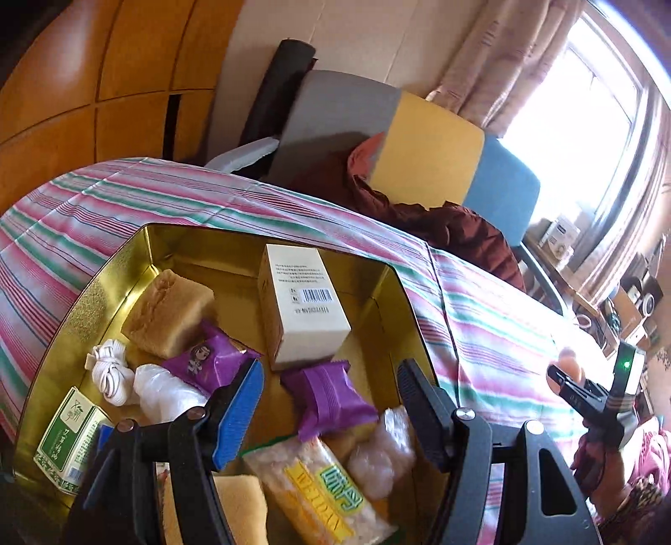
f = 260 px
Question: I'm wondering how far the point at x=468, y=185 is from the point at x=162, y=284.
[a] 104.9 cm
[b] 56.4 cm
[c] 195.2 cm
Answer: a

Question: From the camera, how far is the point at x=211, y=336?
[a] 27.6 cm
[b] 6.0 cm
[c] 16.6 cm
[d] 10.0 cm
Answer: c

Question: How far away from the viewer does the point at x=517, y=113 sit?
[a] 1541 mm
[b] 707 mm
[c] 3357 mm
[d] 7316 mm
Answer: b

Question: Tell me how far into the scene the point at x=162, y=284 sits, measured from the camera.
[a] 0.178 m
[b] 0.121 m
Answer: a

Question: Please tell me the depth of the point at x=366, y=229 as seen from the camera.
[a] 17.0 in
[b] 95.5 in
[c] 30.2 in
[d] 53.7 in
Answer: a

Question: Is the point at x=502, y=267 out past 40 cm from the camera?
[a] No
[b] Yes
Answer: b

